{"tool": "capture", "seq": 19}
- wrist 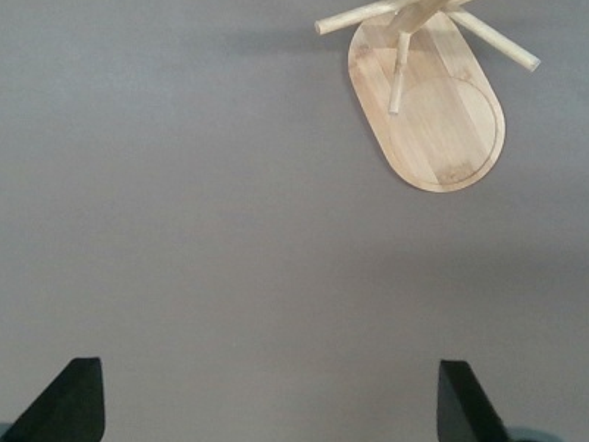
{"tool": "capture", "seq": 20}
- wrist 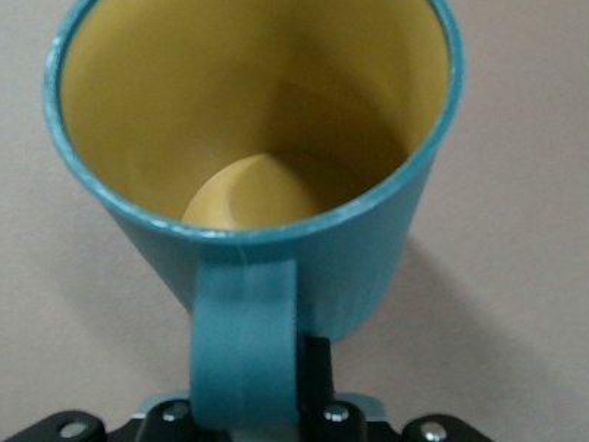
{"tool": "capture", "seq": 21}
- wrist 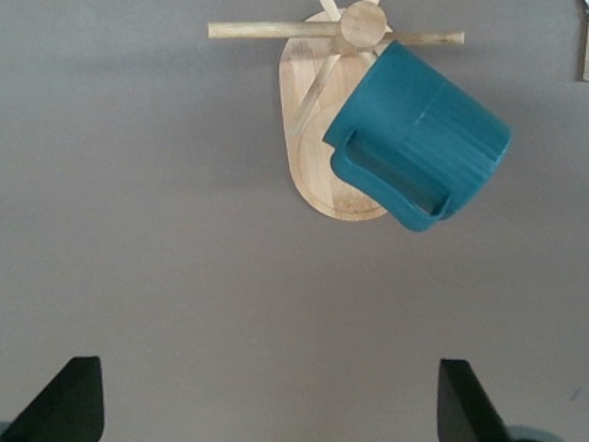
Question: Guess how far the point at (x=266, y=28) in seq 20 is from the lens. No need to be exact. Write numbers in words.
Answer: one hundred forty millimetres

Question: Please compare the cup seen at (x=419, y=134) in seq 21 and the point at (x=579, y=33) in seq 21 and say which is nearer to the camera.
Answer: the cup seen at (x=419, y=134) in seq 21

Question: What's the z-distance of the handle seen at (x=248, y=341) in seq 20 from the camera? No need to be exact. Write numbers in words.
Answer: ninety-eight millimetres

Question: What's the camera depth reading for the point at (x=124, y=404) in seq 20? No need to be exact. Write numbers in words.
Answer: one hundred eighty-two millimetres

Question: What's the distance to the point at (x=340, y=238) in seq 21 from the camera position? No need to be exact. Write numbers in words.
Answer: six hundred twenty-seven millimetres

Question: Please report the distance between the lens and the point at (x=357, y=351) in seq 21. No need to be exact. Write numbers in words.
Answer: six hundred sixty-two millimetres

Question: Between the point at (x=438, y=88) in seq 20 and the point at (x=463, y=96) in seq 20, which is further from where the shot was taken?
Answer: the point at (x=463, y=96) in seq 20

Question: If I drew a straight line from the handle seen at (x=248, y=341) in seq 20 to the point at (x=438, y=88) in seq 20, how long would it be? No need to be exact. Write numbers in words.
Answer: sixty-three millimetres

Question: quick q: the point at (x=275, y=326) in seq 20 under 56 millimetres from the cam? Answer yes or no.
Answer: no

